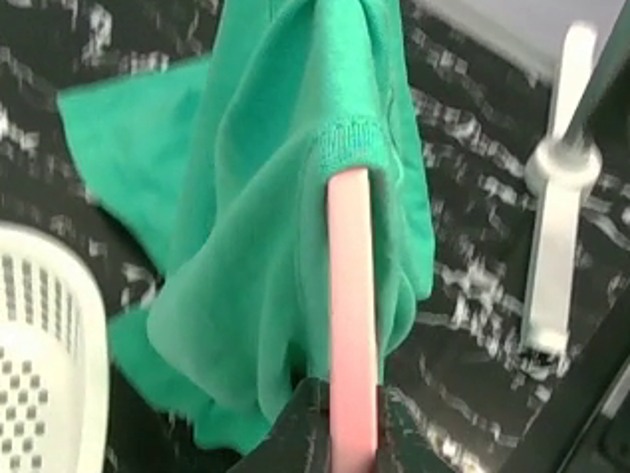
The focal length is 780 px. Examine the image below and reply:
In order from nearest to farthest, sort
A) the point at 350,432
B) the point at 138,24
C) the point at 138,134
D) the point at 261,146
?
the point at 350,432 → the point at 261,146 → the point at 138,134 → the point at 138,24

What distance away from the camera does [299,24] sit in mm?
160

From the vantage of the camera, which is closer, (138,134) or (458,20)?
(138,134)

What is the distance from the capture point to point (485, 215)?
62.9 cm

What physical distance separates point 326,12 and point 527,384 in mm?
444

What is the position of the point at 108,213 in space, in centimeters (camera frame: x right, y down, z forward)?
(-15.2, -1.6, 58.6)

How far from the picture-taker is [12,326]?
508mm

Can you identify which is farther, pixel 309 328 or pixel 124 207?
pixel 124 207

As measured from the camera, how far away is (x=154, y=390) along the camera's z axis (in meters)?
0.505

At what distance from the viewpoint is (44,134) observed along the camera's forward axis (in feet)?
2.053

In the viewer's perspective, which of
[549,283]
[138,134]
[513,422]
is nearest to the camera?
[513,422]

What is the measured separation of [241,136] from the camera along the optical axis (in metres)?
0.184

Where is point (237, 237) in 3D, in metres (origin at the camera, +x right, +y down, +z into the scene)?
(-0.017, 0.000, 0.172)

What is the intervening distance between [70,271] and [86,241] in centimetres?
12.2

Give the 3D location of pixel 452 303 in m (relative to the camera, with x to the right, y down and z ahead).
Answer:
(0.103, 0.050, 0.574)

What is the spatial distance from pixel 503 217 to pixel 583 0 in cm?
28.0

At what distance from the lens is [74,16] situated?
2.331 ft

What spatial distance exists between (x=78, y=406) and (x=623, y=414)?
364 millimetres

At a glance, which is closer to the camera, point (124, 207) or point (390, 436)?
point (390, 436)

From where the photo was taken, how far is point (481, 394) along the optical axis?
53.0cm

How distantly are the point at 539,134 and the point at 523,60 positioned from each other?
0.098 m

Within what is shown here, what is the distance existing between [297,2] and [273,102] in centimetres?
2.6

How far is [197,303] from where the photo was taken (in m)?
0.199
